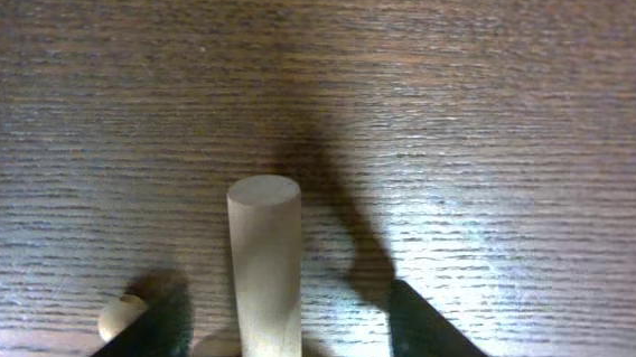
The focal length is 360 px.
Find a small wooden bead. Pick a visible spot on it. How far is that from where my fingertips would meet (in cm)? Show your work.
Where the fingertips would meet: at (279, 303), depth ~ 9.5 cm
Small wooden bead: at (122, 310), depth ~ 9.3 cm
Ahead = object depth - fingertip depth = 9.3 - 9.5 = -0.2 cm
Right of the fingertips ~ -4.0 cm
Down from the fingertips ~ 0.1 cm
Total distance = sqrt(ahead**2 + right**2 + down**2) = sqrt((-0.2)**2 + (-4.0)**2 + 0.1**2) = 4.0 cm
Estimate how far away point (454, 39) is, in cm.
7.9
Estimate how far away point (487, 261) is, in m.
0.10
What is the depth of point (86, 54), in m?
0.08
